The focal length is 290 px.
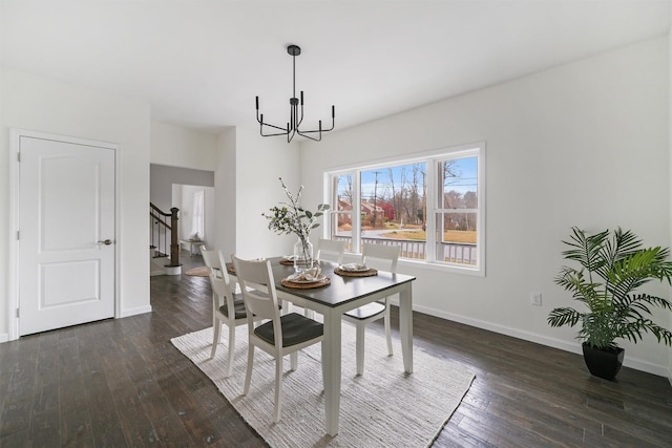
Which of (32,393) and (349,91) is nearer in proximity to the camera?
(32,393)

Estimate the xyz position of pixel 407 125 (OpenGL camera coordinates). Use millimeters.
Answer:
(954, 1309, -3854)

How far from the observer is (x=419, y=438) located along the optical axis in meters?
1.65

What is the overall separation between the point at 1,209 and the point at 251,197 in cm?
268

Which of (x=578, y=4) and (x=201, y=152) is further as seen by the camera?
(x=201, y=152)

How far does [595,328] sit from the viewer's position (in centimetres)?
218

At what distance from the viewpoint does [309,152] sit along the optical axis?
5.25 metres

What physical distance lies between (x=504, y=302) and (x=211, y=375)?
2.91m

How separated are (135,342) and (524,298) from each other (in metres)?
3.92

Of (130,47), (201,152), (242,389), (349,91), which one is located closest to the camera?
(242,389)

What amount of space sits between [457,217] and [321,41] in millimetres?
2458

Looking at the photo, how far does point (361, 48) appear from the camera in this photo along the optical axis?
245 centimetres

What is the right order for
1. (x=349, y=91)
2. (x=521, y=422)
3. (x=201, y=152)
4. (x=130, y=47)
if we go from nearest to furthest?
(x=521, y=422) → (x=130, y=47) → (x=349, y=91) → (x=201, y=152)

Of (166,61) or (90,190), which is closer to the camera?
(166,61)

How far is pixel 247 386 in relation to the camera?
202 centimetres

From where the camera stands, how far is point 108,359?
2539mm

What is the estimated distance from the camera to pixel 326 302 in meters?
1.69

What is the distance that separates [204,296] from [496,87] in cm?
476

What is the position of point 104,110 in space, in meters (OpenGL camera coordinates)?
(-2.70, 1.32, -3.39)

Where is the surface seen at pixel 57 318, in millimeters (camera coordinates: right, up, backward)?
(-3028, -1027, -3156)

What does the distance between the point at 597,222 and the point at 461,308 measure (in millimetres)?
1560

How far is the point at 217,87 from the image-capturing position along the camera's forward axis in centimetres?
322

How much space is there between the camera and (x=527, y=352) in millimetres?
2693
